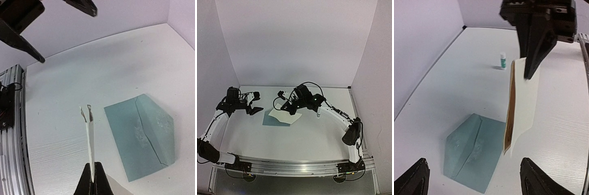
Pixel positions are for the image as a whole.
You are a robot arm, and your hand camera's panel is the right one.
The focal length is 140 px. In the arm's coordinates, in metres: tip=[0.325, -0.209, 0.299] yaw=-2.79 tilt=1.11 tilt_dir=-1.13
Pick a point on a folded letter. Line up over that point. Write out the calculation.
Folded letter: pixel (522, 105)
Going straight down, the gripper lands at: (496, 181)
Gap right in the picture ~ 0.051 m
Gap up in the picture ~ 0.079 m
Picture right, in the arm's axes = (cos(yaw), sin(yaw)) = (cos(-2.79), sin(-2.79)) = (-0.939, -0.344)
Picture up, in the arm's axes = (-sin(yaw), cos(yaw)) = (0.344, -0.939)
Move = gap right * picture right + gap up * picture up = 0.051 * (-0.939, -0.344) + 0.079 * (0.344, -0.939) = (-0.021, -0.092) m
Target = tip + move = (0.325, -0.209) + (-0.021, -0.092) = (0.304, -0.301) m
Length of the move = sqrt((-0.021)**2 + (-0.092)**2) = 0.094 m
Lined up before the move (within 0.02 m)? 0.094 >= 0.02, so no
